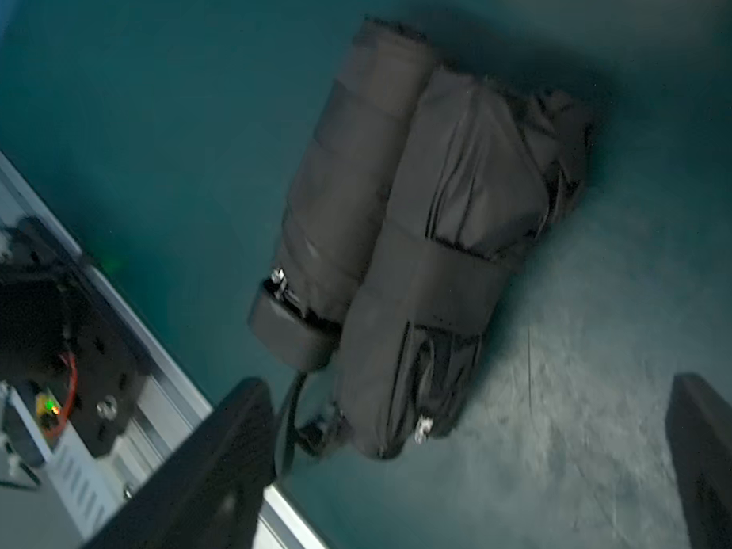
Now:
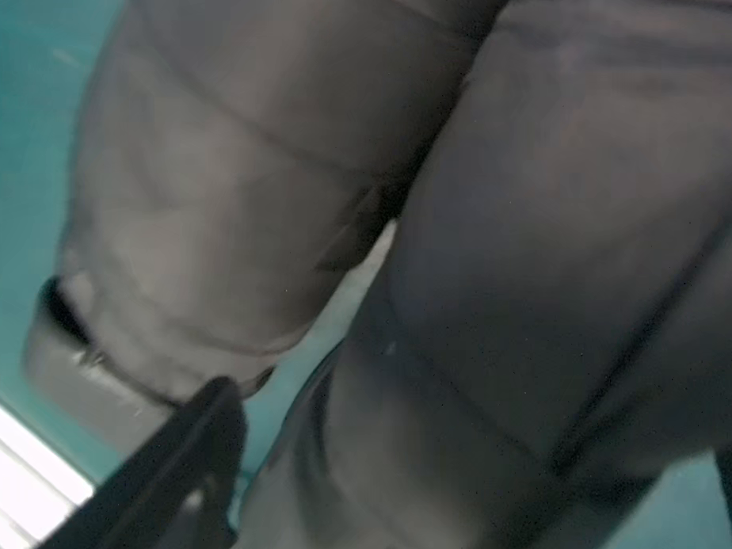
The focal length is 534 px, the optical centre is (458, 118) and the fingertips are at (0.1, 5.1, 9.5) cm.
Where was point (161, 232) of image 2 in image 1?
[324, 217]
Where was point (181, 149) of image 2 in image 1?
[323, 171]
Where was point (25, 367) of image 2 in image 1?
[253, 324]
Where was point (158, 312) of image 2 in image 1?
[321, 259]
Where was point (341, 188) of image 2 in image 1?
[377, 183]
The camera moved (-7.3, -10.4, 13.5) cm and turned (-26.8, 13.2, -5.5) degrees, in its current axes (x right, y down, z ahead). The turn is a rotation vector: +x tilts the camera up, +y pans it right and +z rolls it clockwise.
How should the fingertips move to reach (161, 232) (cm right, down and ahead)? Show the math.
Same point in image 1: (324, 217)
Lens distortion: small
Without the rotation = (324, 217) rotated by (26.8, -13.2, 5.5) degrees = (176, -64)
Parallax in y = -64 - 232 = -296 px
Pixels from centre = -64 - 118 = -182 px
Depth = (focal length * move down - pixels from centre * move ahead) / parallax = (534 * (-10.4) - (-182) * 13.5) / (-296) = (-5553.6 - (-2457)) / (-296) = -3096.6 / (-296) = 10.5 cm
Right of the camera = (x - centre x) * depth / focal length = (161 - 458) * 10.5 / 534 = -5.8 cm
Down from the camera = (y - centre y) * depth / focal length = (232 - 118) * 10.5 / 534 = 2.2 cm
From the fingertips = (right, down, depth) - fingertips = (-5.8, 2.2, 10.5) - (0.1, 5.1, 9.5) = (-5.9, -2.9, 1.0) cm
If I closed now, would that point be between the fingertips? no
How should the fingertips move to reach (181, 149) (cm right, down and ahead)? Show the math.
Same point in image 1: (323, 171)
Lens distortion: small
Without the rotation = (323, 171) rotated by (26.8, -13.2, 5.5) degrees = (171, -120)
Parallax in y = -120 - 149 = -269 px
Pixels from centre = -120 - 118 = -238 px
Depth = (focal length * move down - pixels from centre * move ahead) / parallax = (534 * (-10.4) - (-238) * 13.5) / (-269) = (-5553.6 - (-3213)) / (-269) = -2340.6 / (-269) = 8.7 cm
Right of the camera = (x - centre x) * depth / focal length = (181 - 458) * 8.7 / 534 = -4.5 cm
Down from the camera = (y - centre y) * depth / focal length = (149 - 118) * 8.7 / 534 = 0.5 cm
From the fingertips = (right, down, depth) - fingertips = (-4.5, 0.5, 8.7) - (0.1, 5.1, 9.5) = (-4.6, -4.6, -0.8) cm
If I closed now, would that point be between the fingertips? no
